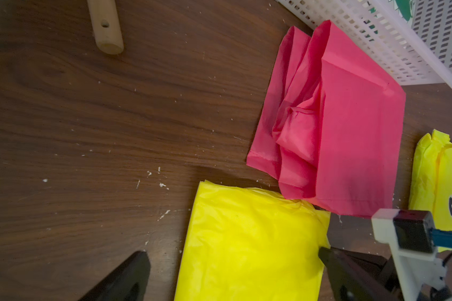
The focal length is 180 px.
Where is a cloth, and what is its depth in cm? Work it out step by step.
Location: (326, 144)
Edges: (312, 203), (358, 48)
Apparent size = sqrt((358 - 312)**2 + (203 - 48)**2) = 162 px
Real size ~ 21.6 cm
Depth = focal length * real size / apparent size = 180 * 21.6 / 162 = 24.0 cm
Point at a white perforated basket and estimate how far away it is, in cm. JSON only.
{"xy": [428, 52], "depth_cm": 22.4}
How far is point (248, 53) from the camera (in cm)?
25.5
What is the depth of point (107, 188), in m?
0.191
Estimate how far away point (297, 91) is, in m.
0.261
